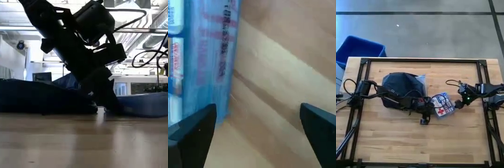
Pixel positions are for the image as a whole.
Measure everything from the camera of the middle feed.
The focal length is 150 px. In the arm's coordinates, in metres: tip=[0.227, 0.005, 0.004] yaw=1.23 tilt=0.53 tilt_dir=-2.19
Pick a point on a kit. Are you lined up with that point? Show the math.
Kit: pixel (170, 60)
Going straight down, the gripper lands at: (268, 102)
Offset right in the picture ~ -0.054 m
Offset up in the picture ~ 0.035 m
Picture right, in the arm's axes = (cos(yaw), sin(yaw)) = (cos(1.23), sin(1.23)) = (0.334, 0.942)
Picture up, in the arm's axes = (-sin(yaw), cos(yaw)) = (-0.942, 0.334)
Move = offset right * picture right + offset up * picture up = -0.054 * (0.334, 0.942) + 0.035 * (-0.942, 0.334) = (-0.051, -0.039) m
Goal = tip + move = (0.227, 0.005) + (-0.051, -0.039) = (0.176, -0.034) m
Distance to move = sqrt((-0.051)**2 + (-0.039)**2) = 0.064 m
Lined up (within 0.02 m)? 0.064 >= 0.02, so no
